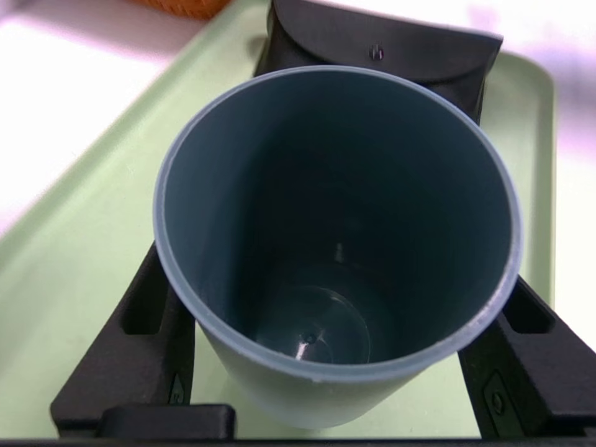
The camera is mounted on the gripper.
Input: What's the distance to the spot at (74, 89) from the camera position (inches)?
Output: Depth: 11.3 inches.
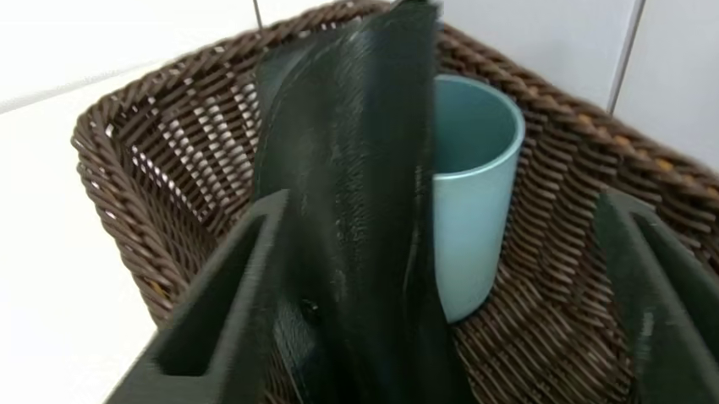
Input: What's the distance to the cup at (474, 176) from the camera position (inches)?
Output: Depth: 8.1 inches.
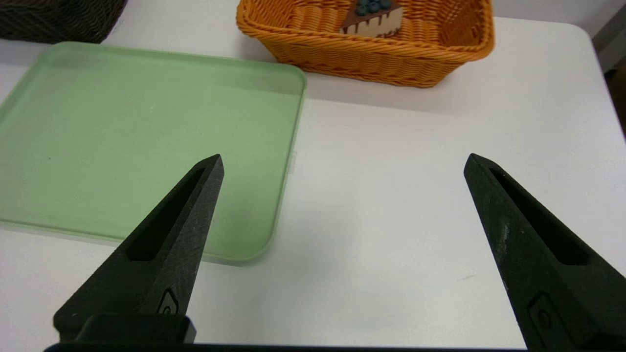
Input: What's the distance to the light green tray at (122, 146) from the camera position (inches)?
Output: Depth: 15.0 inches.
